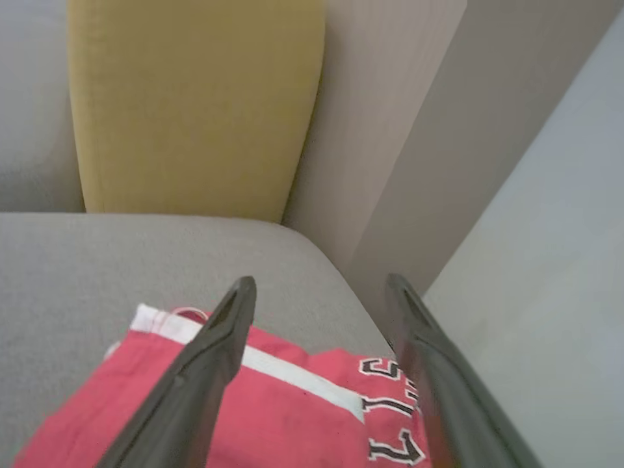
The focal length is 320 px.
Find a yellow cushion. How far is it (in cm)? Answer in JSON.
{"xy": [195, 70], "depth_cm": 36.0}
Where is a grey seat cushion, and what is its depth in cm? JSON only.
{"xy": [25, 285], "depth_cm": 24.1}
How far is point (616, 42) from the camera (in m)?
0.382
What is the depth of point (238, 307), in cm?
9.1
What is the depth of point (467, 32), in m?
0.305
